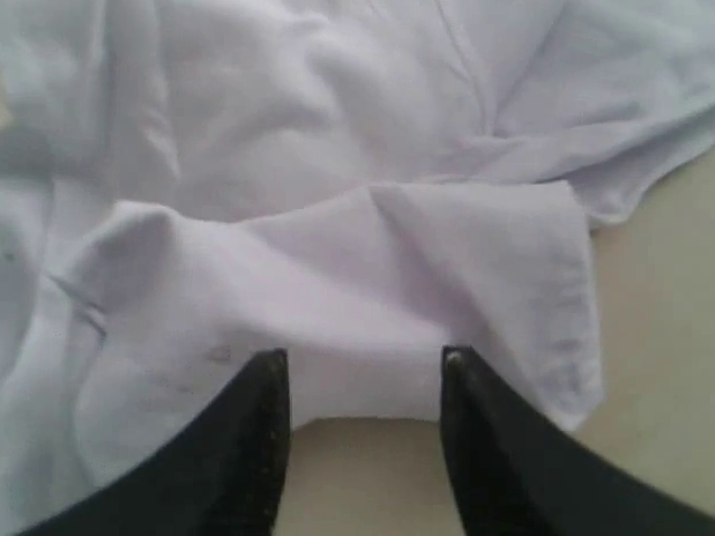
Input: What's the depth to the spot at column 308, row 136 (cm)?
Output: 20.4
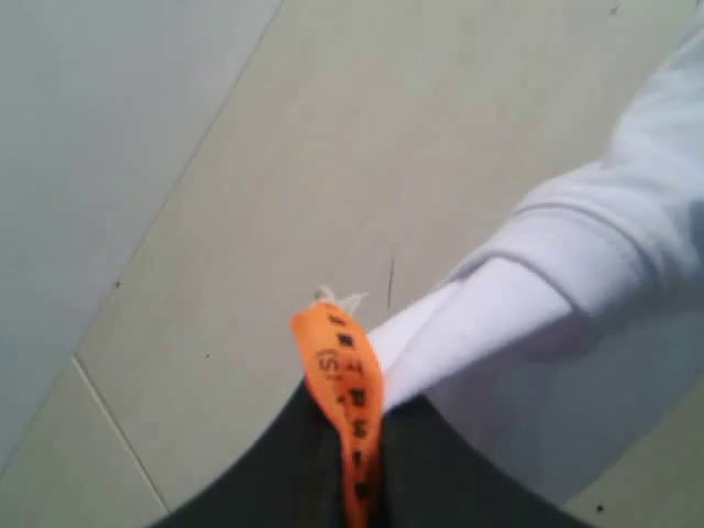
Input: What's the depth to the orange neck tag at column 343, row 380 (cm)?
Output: 9.5
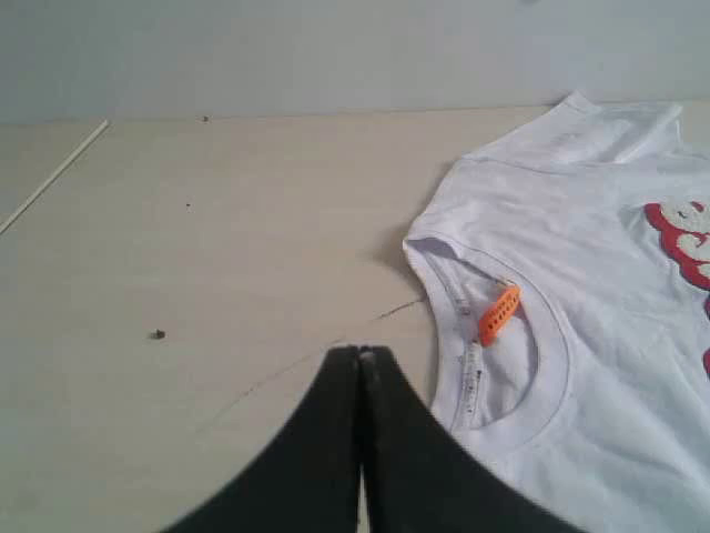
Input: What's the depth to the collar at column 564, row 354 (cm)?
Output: 33.7
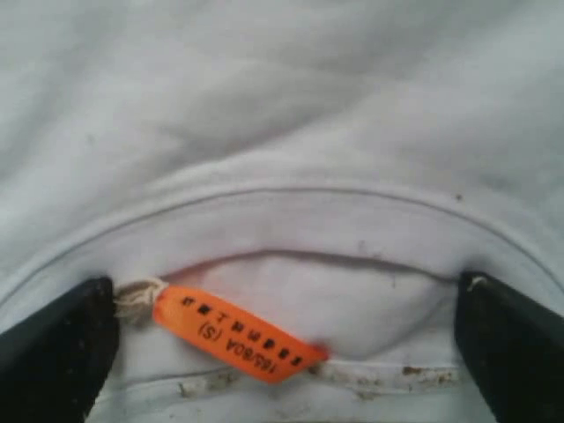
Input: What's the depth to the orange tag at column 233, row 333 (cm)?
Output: 11.1
